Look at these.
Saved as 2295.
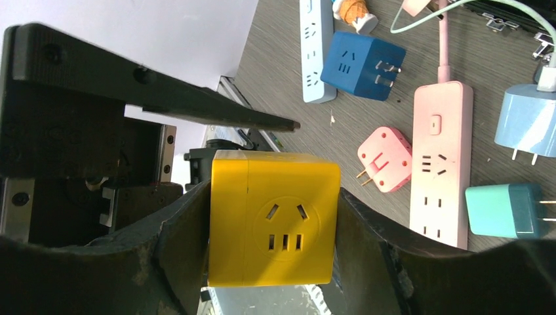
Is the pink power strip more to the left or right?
right
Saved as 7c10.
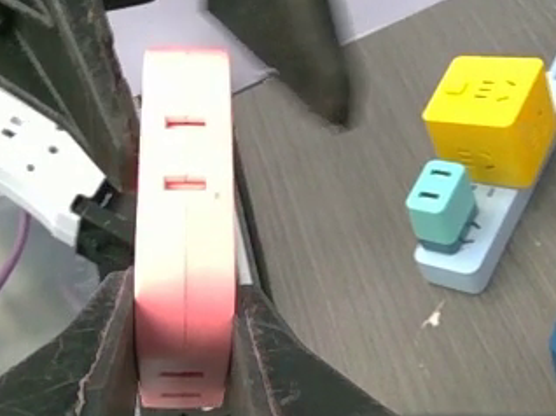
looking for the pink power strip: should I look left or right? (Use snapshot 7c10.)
left
